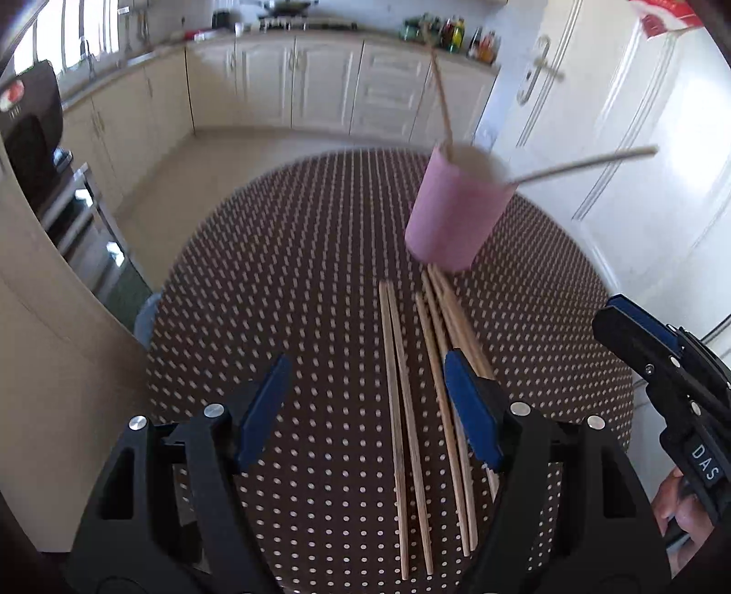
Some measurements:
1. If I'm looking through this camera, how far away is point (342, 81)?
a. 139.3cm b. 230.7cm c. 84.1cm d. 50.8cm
a.
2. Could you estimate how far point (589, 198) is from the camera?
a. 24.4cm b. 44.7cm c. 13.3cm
b.
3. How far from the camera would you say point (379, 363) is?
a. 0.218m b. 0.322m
a.
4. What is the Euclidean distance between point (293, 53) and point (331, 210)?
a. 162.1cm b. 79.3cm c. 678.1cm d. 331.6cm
a.
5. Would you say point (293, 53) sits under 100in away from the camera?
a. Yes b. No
a.
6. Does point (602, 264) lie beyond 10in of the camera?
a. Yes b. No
a.
